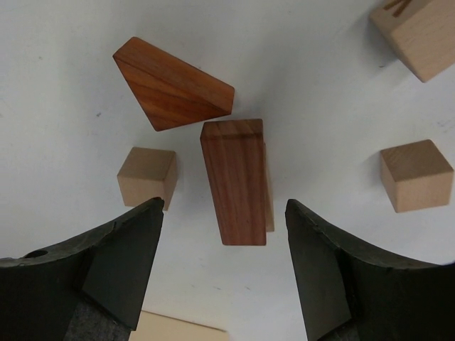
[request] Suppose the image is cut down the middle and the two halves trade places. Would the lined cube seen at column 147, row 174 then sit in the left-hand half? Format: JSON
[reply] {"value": "no"}
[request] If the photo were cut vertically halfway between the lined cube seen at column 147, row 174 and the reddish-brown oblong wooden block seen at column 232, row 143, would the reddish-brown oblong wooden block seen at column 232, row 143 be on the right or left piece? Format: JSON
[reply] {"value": "right"}
